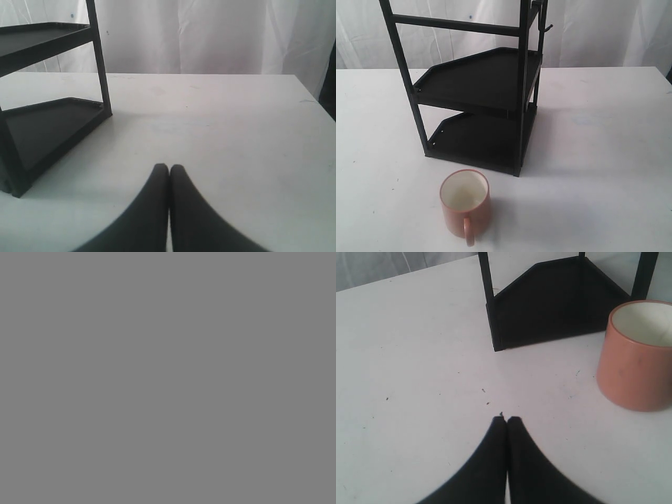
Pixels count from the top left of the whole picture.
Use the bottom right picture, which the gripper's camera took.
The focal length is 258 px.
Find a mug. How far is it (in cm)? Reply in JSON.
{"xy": [637, 357], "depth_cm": 23.0}
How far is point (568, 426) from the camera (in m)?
0.274
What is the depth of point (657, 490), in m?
0.214
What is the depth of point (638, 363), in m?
0.233
